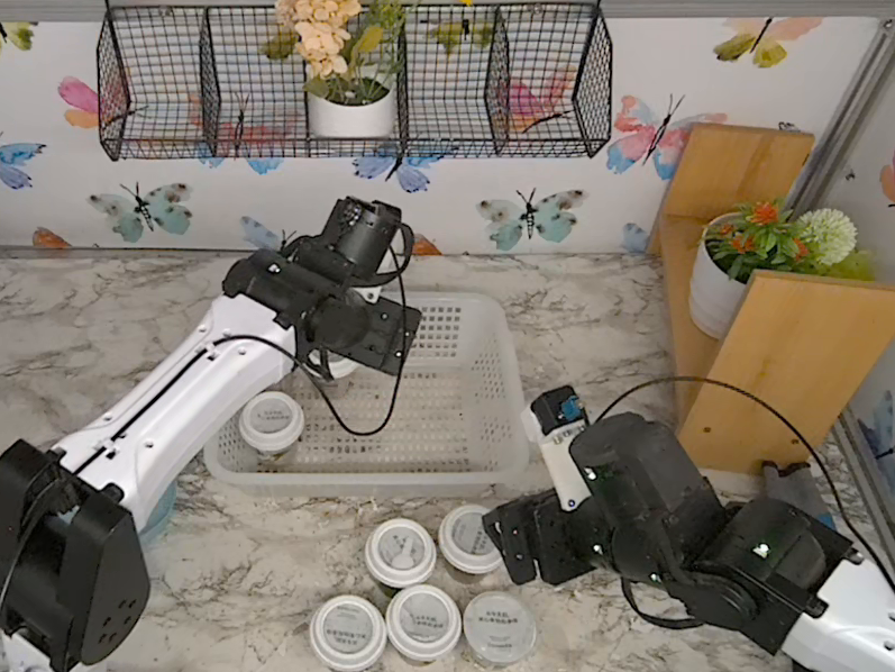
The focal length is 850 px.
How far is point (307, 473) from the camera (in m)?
1.000
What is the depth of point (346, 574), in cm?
92.4
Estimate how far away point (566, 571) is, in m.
0.672
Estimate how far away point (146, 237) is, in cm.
124.9
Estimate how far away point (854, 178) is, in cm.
111.0
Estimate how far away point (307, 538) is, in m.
0.953
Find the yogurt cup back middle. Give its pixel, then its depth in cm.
(398, 552), 87.1 cm
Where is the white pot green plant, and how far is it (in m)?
(732, 245), 0.943 m
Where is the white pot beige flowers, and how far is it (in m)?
(345, 38), 0.841 m
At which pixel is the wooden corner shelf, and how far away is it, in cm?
(793, 360), 85.8 cm
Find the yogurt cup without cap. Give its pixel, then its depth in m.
(499, 627), 0.838 m
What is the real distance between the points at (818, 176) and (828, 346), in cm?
40.1
